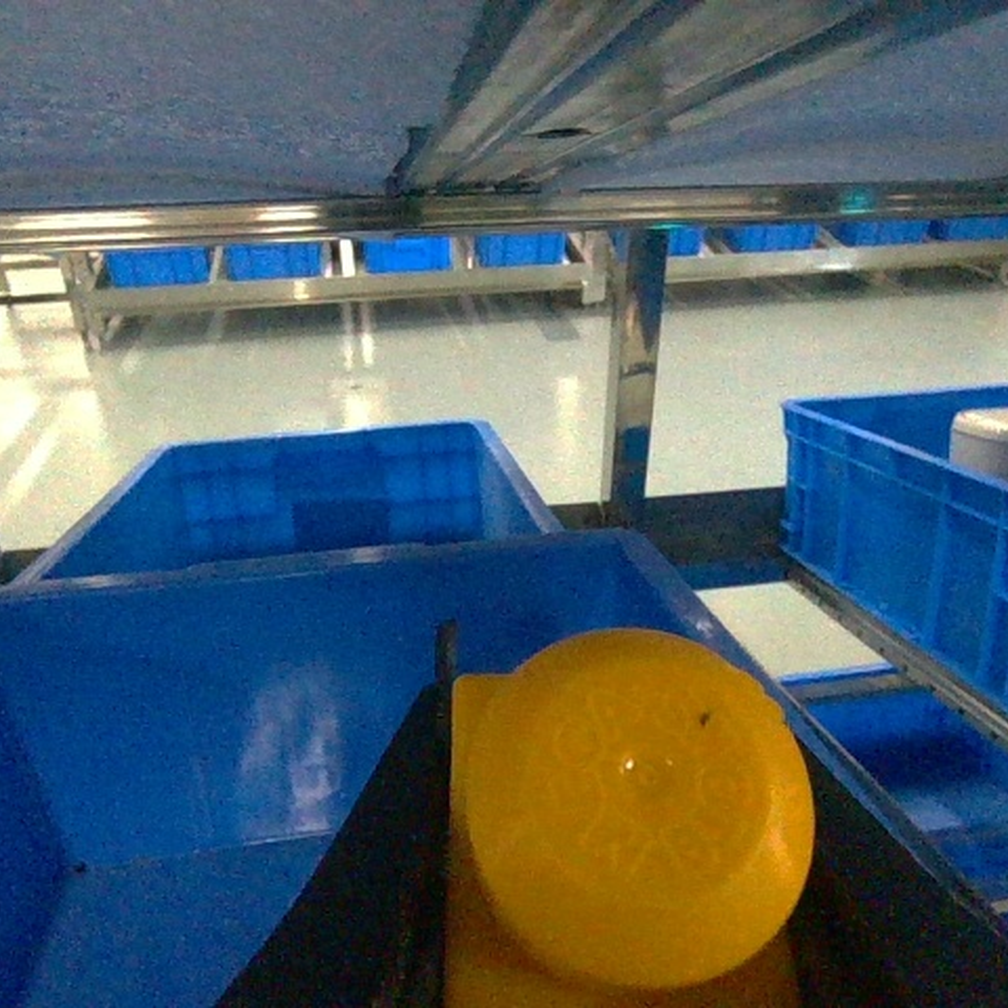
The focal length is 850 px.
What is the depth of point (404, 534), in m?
0.885
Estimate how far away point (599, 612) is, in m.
0.465
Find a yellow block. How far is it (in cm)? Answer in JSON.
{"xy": [635, 807], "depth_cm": 6.4}
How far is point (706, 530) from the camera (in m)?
0.930
